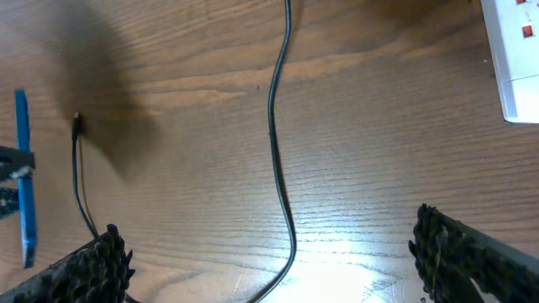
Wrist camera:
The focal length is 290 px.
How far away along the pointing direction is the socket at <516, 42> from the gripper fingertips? 125 mm.
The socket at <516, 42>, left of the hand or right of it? Right.
